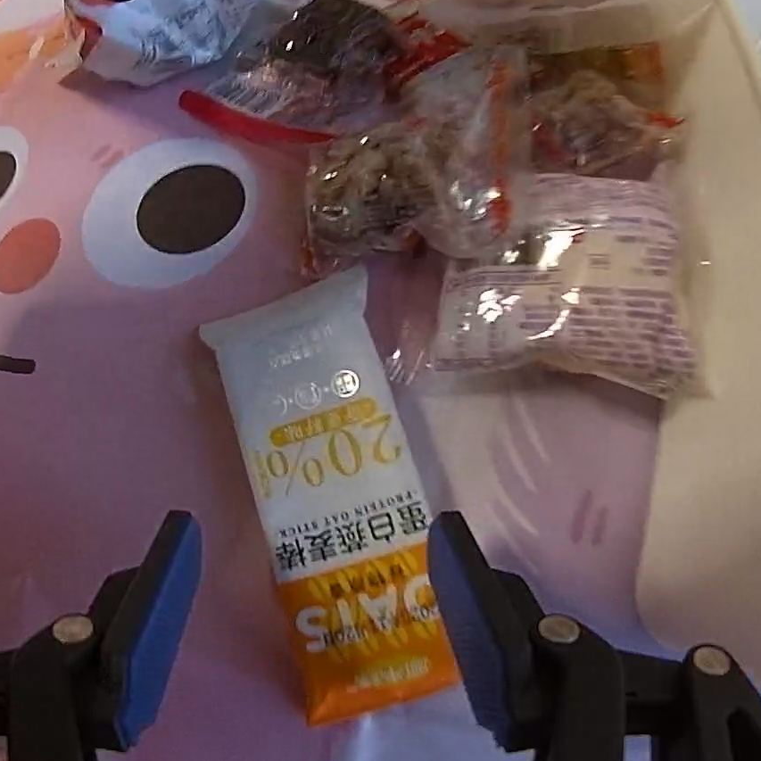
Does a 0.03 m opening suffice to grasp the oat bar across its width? no
